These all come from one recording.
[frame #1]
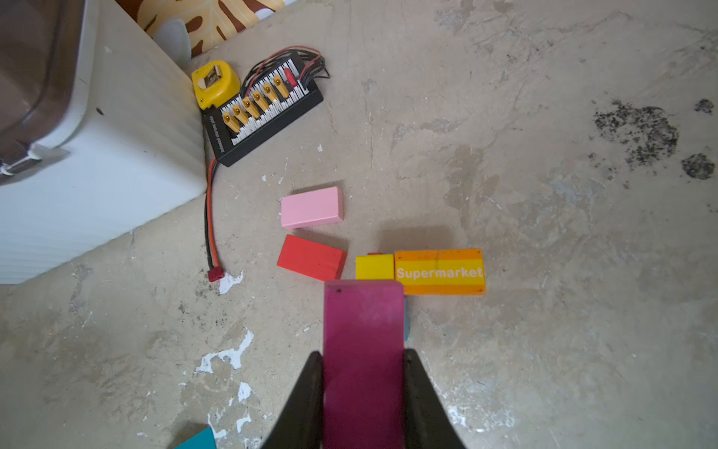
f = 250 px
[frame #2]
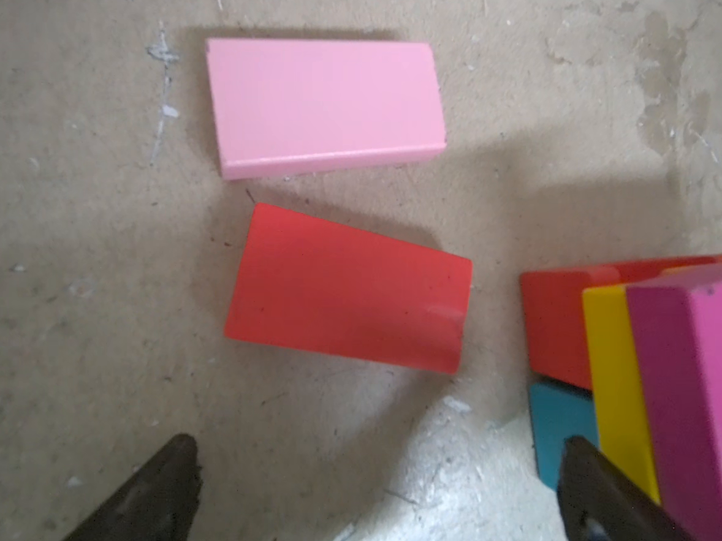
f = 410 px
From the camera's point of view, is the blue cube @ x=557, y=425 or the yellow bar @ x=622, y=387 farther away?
The blue cube

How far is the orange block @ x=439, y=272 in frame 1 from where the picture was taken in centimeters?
17.2 cm

